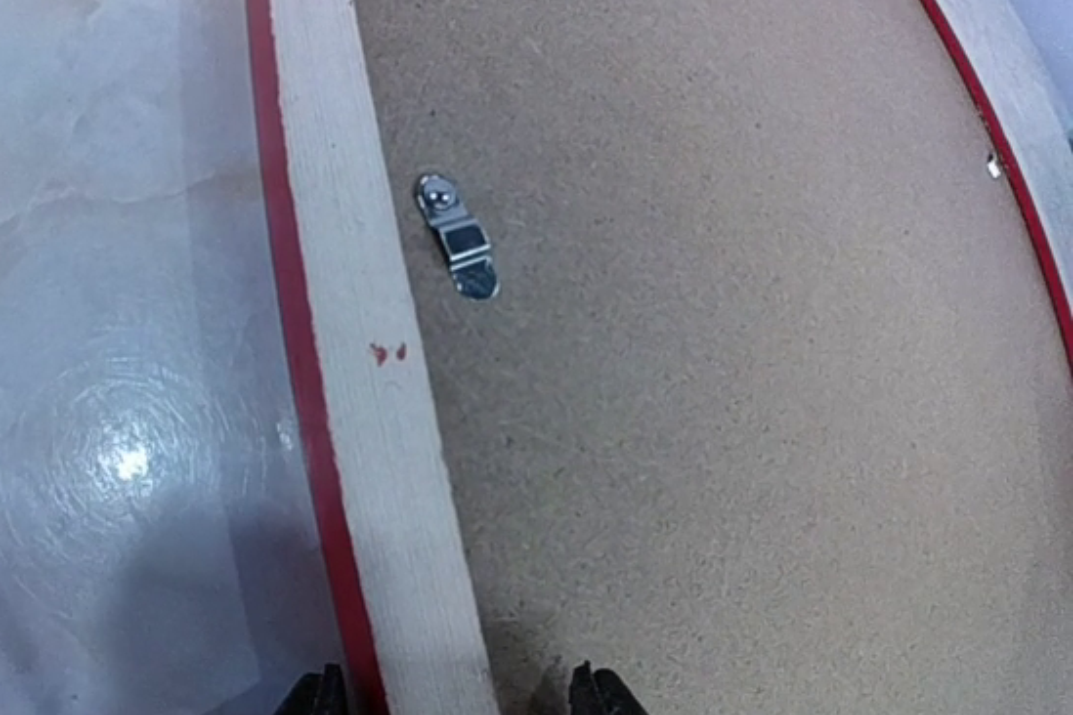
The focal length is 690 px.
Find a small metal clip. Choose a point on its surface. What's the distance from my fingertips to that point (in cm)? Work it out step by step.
Where the fingertips would meet: pixel (457, 702), depth ≈ 9.4 cm
Small metal clip: pixel (462, 237), depth ≈ 12.1 cm
Ahead = object depth − fingertip depth = 12.1 − 9.4 = 2.7 cm
Right of the fingertips ≈ 0.1 cm
Down from the fingertips ≈ -7.2 cm
Distance = √(ahead² + right² + down²) = √(2.7² + 0.1² + (-7.2)²) = 7.7 cm
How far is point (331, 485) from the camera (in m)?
0.098
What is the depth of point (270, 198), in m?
0.112
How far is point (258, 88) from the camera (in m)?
0.117
